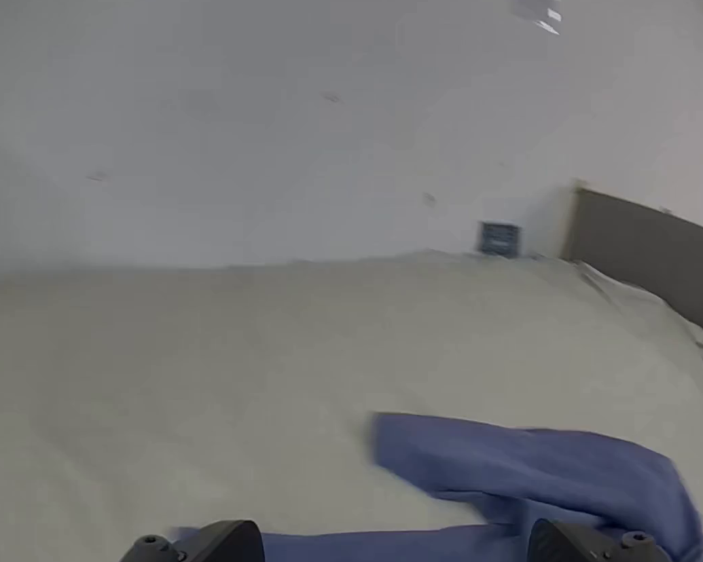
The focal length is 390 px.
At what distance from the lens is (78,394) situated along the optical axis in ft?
1.330

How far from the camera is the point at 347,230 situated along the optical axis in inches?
46.42

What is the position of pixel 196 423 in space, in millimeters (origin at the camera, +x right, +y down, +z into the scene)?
(-174, 150, 385)

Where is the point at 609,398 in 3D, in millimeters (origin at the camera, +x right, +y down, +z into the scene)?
(388, 164, 472)

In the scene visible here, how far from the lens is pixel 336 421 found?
1.336 ft

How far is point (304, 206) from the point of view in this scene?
3.665ft

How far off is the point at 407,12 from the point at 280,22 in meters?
0.373

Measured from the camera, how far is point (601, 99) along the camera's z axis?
127.6 centimetres

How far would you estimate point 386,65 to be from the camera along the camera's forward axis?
1043mm

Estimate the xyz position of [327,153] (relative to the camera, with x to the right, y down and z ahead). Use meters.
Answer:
(-0.073, -0.370, 1.085)

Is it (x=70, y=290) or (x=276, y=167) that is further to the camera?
(x=276, y=167)

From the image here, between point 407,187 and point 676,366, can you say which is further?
point 407,187

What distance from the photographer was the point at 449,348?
0.586 m

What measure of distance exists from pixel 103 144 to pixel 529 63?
4.443ft

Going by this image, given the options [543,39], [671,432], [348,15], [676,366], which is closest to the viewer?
[671,432]

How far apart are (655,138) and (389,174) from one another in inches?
54.95

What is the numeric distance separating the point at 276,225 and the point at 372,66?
541 millimetres

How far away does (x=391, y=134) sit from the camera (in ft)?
3.681

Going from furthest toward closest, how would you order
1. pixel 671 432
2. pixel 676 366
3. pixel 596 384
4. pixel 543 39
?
1. pixel 543 39
2. pixel 676 366
3. pixel 596 384
4. pixel 671 432

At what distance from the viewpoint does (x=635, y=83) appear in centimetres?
128.8

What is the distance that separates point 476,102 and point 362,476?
1203 millimetres

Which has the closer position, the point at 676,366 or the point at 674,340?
the point at 676,366

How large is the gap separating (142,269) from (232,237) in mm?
276
